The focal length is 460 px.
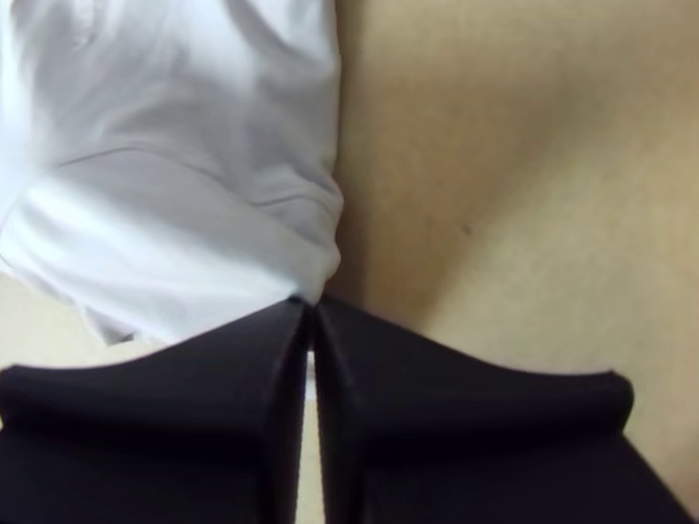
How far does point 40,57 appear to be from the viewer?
0.197 m

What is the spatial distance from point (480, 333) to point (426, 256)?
0.131ft

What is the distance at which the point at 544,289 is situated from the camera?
17.1 centimetres

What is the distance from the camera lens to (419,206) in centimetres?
17.7

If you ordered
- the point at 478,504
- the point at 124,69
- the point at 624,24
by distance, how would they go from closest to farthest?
the point at 478,504 → the point at 624,24 → the point at 124,69

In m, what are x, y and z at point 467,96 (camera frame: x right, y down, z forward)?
(0.046, -0.062, 0.163)

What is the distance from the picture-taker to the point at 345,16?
6.48 inches

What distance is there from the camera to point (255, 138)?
6.63 inches

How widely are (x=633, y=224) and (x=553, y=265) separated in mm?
37

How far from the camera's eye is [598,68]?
0.145 meters

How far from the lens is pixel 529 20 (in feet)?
0.487

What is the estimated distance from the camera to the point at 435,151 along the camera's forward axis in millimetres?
171

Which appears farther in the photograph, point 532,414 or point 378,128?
point 378,128

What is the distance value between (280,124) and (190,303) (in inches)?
2.96

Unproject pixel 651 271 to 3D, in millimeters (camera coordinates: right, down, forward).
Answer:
(123, 9, 156)

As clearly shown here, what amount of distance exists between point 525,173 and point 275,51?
10.8 centimetres

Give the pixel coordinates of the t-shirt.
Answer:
(142, 230)

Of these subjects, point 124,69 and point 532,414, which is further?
point 124,69
